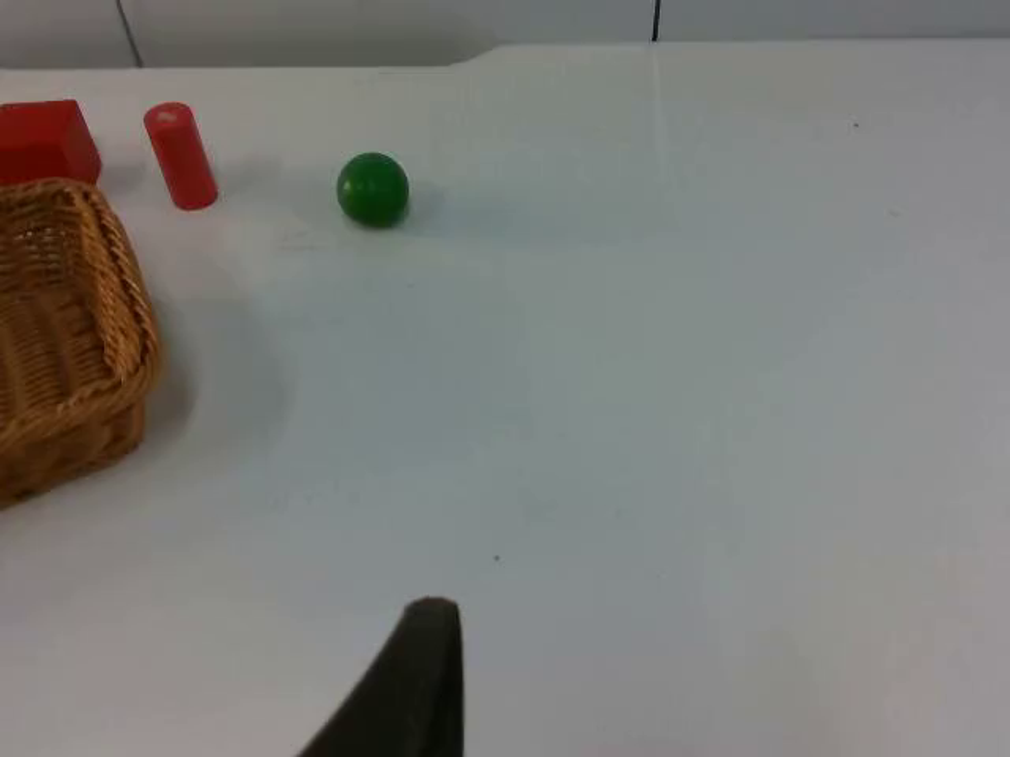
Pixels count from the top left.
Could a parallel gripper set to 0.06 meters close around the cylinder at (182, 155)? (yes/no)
Yes.

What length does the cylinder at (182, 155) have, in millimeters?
Roughly 67 millimeters.

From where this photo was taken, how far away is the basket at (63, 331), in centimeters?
Roughly 51.4 centimeters.

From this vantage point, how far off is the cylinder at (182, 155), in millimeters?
Roughly 590 millimeters.

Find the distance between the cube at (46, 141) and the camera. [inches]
Roughly 22.6 inches.

